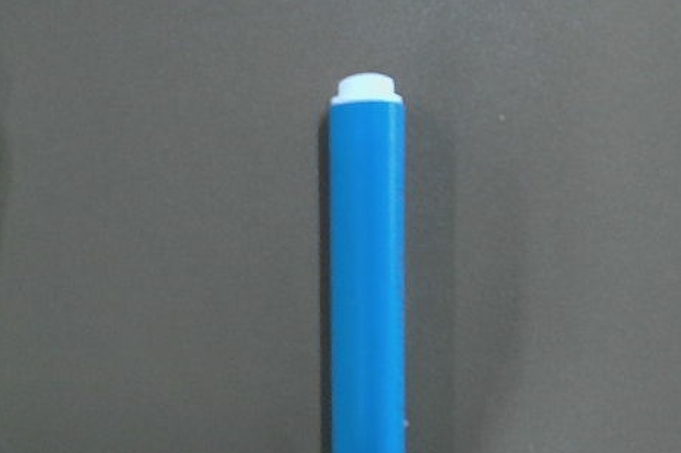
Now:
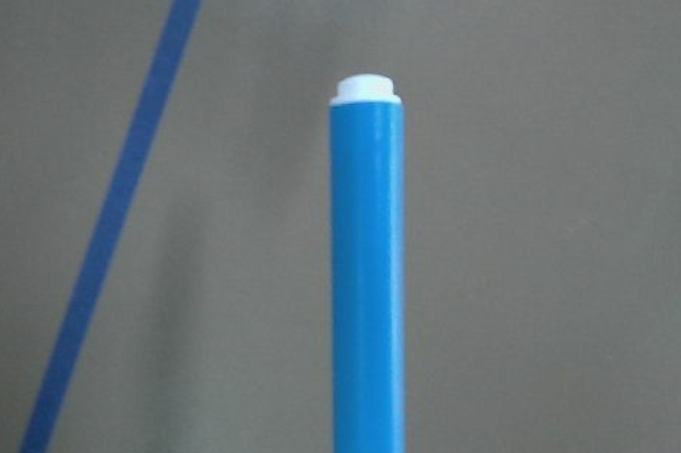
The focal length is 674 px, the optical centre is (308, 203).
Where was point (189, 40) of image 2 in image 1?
out of view
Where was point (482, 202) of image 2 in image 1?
out of view
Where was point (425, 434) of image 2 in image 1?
out of view
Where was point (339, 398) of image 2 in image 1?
moved
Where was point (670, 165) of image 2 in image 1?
out of view
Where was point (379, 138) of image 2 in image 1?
moved
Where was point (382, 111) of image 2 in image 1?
moved
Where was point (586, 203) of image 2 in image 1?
out of view
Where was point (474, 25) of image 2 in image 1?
out of view
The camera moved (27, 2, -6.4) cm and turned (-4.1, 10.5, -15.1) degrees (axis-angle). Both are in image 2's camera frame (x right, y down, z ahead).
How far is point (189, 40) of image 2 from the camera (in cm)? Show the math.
In image 1: out of view, so can't triangulate
Depth by eye ≈ 25.4 cm
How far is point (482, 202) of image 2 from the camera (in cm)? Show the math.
In image 1: out of view, so can't triangulate
Depth by eye ≈ 28.7 cm
